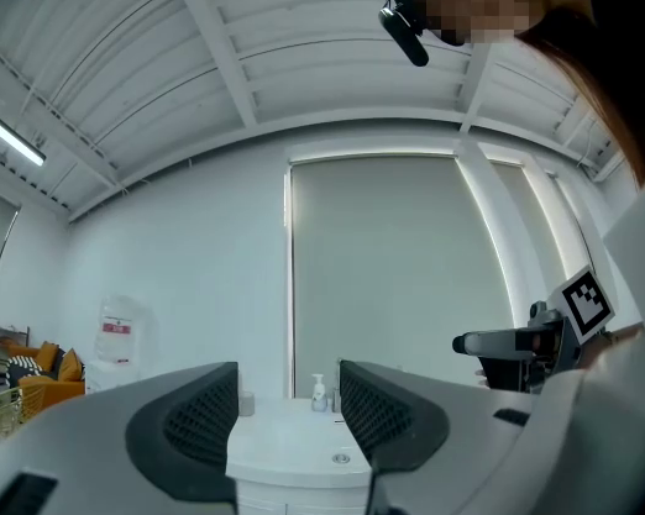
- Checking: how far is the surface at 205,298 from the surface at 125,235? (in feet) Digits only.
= 5.1
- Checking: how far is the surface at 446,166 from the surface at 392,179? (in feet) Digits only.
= 2.2
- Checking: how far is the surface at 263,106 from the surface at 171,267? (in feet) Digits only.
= 5.6
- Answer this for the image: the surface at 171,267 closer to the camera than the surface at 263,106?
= Yes.
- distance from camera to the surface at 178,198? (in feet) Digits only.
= 4.9
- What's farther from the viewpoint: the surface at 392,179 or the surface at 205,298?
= surface at 392,179
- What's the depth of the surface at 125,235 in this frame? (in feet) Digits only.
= 4.7
